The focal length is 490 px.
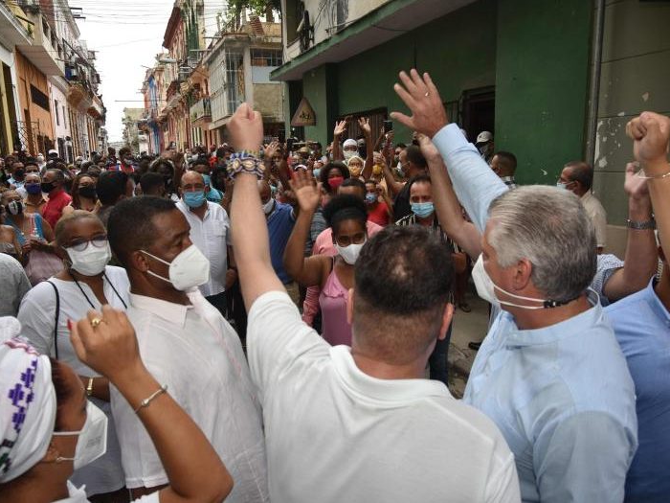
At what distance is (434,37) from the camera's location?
9.57 m

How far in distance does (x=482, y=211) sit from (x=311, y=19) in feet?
46.4

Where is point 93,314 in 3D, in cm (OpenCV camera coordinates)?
(-58, 15, 115)

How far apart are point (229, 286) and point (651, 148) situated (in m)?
3.47

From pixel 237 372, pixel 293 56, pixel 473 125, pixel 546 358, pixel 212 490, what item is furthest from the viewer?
pixel 293 56

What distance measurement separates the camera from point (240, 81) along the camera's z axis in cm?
2602

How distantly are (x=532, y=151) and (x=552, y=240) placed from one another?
602cm

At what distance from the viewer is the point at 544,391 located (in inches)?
53.1

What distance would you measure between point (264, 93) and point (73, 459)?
1040 inches

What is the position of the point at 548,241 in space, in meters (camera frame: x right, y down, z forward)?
(0.58, -0.03, 1.36)

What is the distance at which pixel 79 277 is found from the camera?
2.53 m

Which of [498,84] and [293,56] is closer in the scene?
[498,84]

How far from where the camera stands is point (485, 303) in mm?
6141

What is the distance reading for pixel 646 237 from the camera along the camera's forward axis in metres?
1.94

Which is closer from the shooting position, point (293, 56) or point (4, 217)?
point (4, 217)

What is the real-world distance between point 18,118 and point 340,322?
1883cm

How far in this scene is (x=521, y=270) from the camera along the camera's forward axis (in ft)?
4.63

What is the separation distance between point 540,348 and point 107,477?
202cm

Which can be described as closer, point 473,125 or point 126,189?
point 126,189

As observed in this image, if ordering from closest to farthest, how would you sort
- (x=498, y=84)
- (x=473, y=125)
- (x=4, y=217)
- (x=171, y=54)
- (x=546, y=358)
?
1. (x=546, y=358)
2. (x=4, y=217)
3. (x=498, y=84)
4. (x=473, y=125)
5. (x=171, y=54)

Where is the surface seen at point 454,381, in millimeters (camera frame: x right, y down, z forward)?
(1078, 1181, 4467)

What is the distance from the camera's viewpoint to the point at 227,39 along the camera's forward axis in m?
24.7

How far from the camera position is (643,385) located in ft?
5.49
